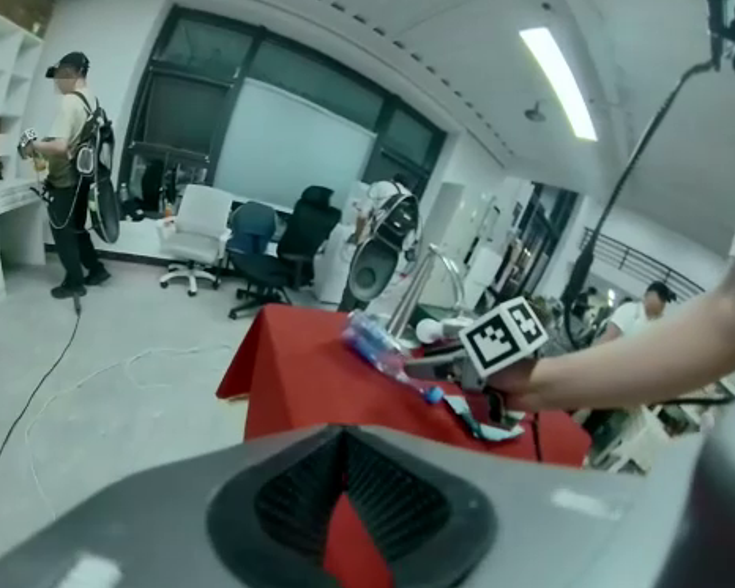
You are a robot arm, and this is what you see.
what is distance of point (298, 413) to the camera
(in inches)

11.0

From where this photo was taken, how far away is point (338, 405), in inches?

12.7

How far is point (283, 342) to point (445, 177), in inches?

133.4

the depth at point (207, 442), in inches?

30.0

